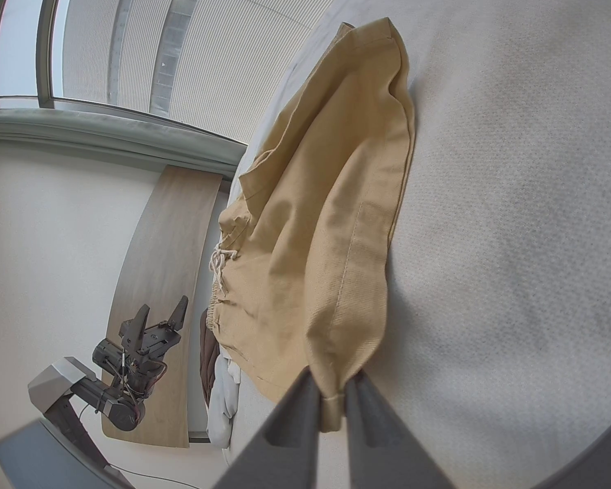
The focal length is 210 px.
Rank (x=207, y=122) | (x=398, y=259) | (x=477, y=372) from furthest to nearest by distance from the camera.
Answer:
(x=207, y=122)
(x=398, y=259)
(x=477, y=372)

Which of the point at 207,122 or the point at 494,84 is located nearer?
the point at 494,84

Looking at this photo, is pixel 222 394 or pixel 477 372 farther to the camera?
pixel 222 394

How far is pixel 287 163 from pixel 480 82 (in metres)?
0.135

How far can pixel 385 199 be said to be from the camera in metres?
0.106

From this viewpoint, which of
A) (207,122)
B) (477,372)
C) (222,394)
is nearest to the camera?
(477,372)

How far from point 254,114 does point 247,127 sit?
0.332ft

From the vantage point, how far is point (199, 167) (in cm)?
128.1

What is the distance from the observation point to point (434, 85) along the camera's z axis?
90 mm

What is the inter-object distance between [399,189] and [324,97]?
86 millimetres

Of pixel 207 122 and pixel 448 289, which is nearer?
pixel 448 289

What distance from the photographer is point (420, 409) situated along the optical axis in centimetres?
6.7

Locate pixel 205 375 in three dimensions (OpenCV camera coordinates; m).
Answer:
(-0.273, 0.339, 0.481)

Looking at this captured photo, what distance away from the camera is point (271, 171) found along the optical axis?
0.560ft

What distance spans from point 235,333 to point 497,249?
35.3 cm

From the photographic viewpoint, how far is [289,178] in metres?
0.150

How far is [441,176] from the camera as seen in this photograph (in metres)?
0.082

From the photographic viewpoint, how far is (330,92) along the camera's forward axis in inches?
5.01

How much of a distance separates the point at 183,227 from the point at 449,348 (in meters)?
1.279

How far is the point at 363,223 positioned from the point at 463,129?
6.6 cm

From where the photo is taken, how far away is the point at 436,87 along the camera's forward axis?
0.089 meters

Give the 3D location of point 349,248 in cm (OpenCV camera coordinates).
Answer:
(2.0, 0.2, 9.6)

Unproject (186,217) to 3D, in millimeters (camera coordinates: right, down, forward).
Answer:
(-680, -155, 1140)
